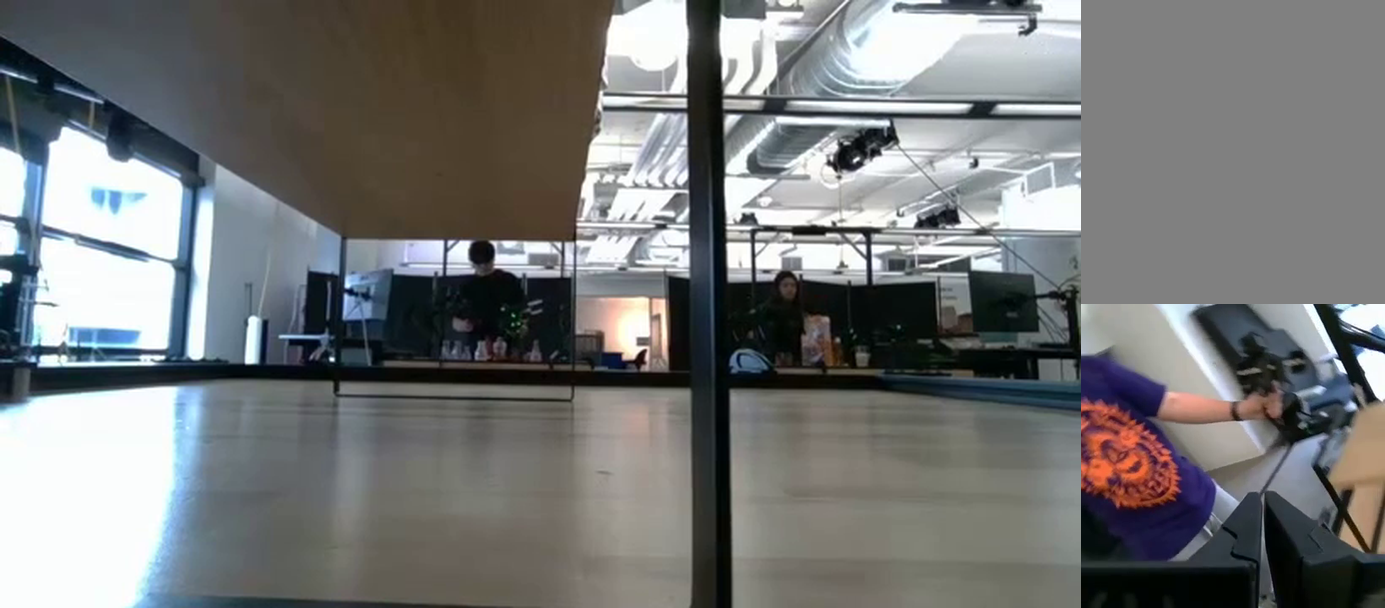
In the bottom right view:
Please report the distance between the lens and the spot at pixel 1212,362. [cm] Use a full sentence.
Measured from the camera, the spot at pixel 1212,362 is 309.8 centimeters away.
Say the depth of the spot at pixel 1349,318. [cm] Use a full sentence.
Seen from the camera, the spot at pixel 1349,318 lies at a depth of 62.1 centimeters.
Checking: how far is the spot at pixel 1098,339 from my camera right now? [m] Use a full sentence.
The camera is separated from the spot at pixel 1098,339 by 3.416 meters.
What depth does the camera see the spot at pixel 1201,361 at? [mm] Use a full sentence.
From the lens, the spot at pixel 1201,361 is about 3013 millimeters away.
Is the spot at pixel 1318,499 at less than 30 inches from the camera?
nope
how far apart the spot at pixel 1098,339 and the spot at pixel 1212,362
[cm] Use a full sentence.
The vector from the spot at pixel 1098,339 to the spot at pixel 1212,362 has a length of 154.5 centimeters.
